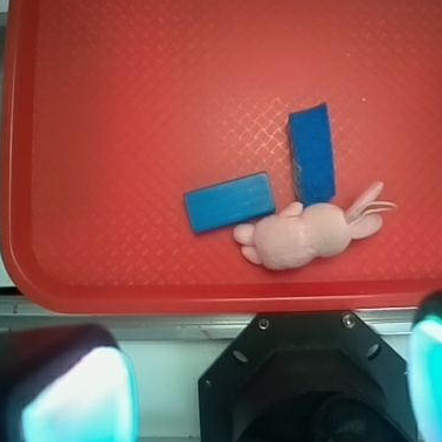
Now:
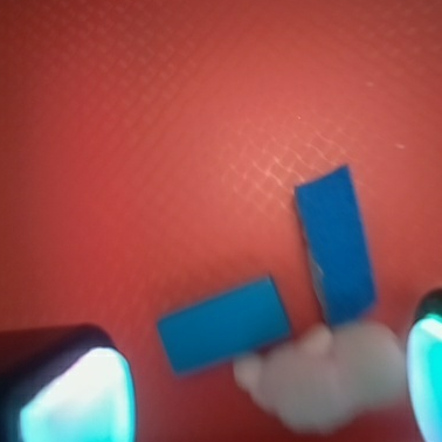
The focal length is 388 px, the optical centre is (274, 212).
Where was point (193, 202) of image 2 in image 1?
[216, 120]
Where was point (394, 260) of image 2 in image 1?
[351, 174]
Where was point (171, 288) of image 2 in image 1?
[195, 177]
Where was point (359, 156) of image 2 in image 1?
[335, 102]
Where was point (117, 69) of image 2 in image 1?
[171, 22]
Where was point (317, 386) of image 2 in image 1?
[290, 238]
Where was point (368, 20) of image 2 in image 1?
[352, 10]
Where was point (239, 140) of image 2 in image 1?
[253, 81]
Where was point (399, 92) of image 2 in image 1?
[367, 63]
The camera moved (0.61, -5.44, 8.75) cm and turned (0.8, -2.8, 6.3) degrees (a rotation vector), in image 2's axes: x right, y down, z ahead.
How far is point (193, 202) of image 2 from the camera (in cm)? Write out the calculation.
Same point in image 1: (216, 120)
Lens distortion: small
With the camera's turn undone = (216, 120) rotated by (-0.8, 2.8, -6.3) degrees = (226, 132)
Shift in y = 132 - 202 = -70 px
Pixels from centre = 132 - 212 = -80 px
Depth = (focal length * move down - pixels from centre * move ahead) / shift = (388 * (-5.44) - (-80) * 8.75) / (-70) = (-2110.72 - (-700)) / (-70) = -1410.72 / (-70) = 20.2 cm
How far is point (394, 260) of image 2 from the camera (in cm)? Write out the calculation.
Same point in image 1: (351, 174)
Lens distortion: small
With the camera's turn undone = (351, 174) rotated by (-0.8, 2.8, -6.3) degrees = (366, 170)
Shift in y = 170 - 260 = -90 px
Pixels from centre = 170 - 212 = -42 px
Depth = (focal length * move down - pixels from centre * move ahead) / shift = (388 * (-5.44) - (-42) * 8.75) / (-90) = (-2110.72 - (-367.5)) / (-90) = -1743.22 / (-90) = 19.4 cm
